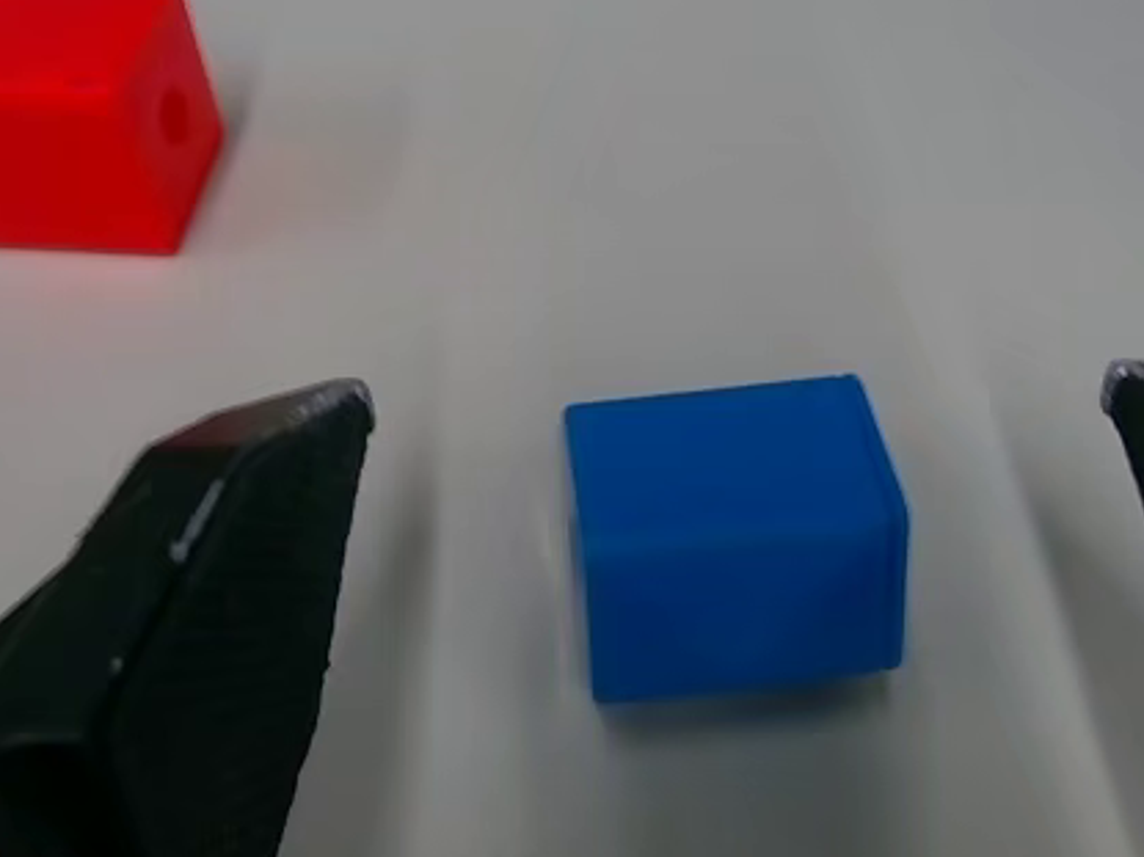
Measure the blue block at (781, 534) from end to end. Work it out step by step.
Actual size ≈ 3.0 cm
Opposite edges: (581, 556), (904, 521)
Size in pixels = √((904 - 581)² + (556 - 521)²) = 325 px
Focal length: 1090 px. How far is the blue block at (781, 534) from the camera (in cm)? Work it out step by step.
Distance = focal length · actual size / size in pixels = 1090 · 3.0 / 325 = 10.1 cm
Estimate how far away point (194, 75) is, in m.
0.16
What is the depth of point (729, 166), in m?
0.17
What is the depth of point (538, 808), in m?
0.10
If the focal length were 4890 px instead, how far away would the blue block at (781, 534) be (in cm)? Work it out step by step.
Distance = focal length · actual size / size in pixels = 4890 · 3.0 / 325 = 45.1 cm
